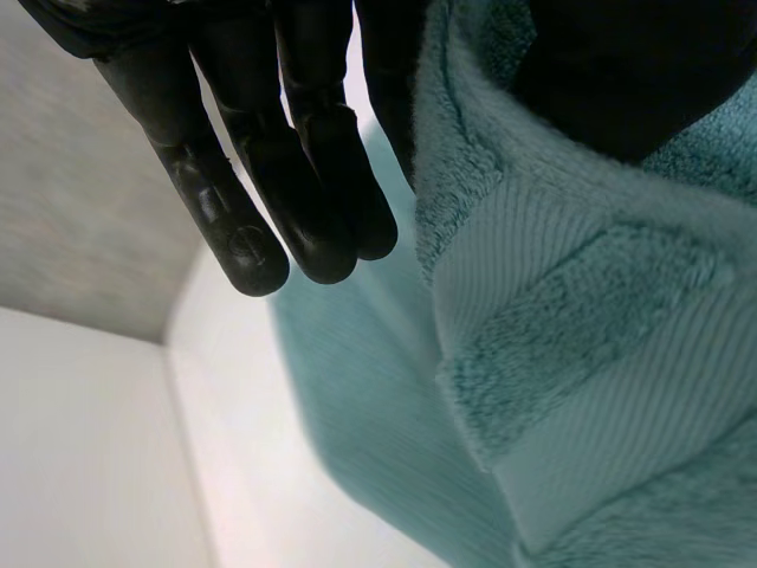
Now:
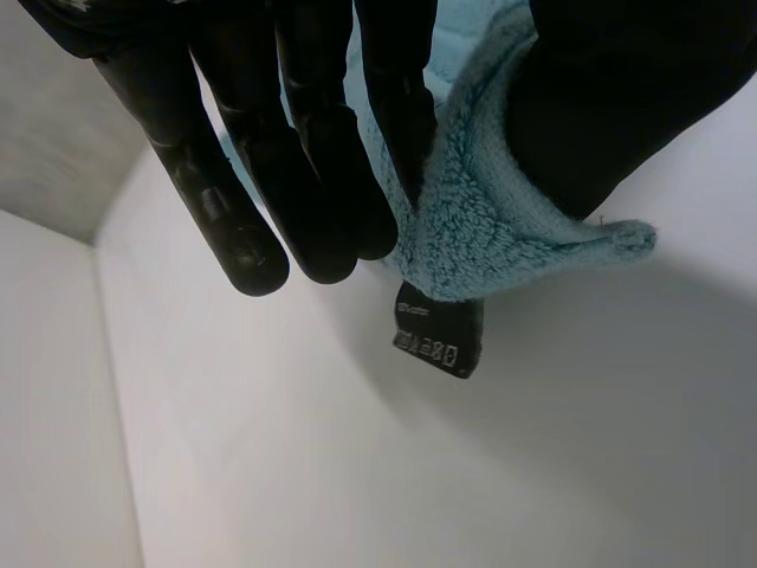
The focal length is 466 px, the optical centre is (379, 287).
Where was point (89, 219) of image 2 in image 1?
[158, 318]
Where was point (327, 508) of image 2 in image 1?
out of view
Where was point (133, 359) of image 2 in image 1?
[223, 491]
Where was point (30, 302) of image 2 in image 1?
[116, 431]
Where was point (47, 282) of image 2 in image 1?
[129, 401]
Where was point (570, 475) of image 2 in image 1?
out of view
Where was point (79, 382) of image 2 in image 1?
[174, 523]
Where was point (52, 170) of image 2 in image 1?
[121, 279]
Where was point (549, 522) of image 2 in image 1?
out of view
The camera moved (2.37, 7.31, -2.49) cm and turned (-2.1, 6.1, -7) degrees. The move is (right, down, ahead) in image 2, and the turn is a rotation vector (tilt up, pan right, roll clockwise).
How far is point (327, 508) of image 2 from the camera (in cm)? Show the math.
In image 1: out of view, so can't triangulate
Depth ≈ 19.0 cm
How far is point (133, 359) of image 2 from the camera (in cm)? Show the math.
In image 1: (223, 491)
Lens distortion: small
Corrected for the turn = (223, 491) rotated by (2.1, -6.1, 7) degrees = (145, 456)
Disparity in y = 456 - 359 = 97 px
Pixels from centre = 456 - 287 = 169 px
Depth = (focal length × move down - pixels from centre × move ahead) / disparity = (466 × 7.31 - 169 × (-2.49)) / 97 = (3406.46 - (-420.81)) / 97 = 3827.27 / 97 = 39.5 cm
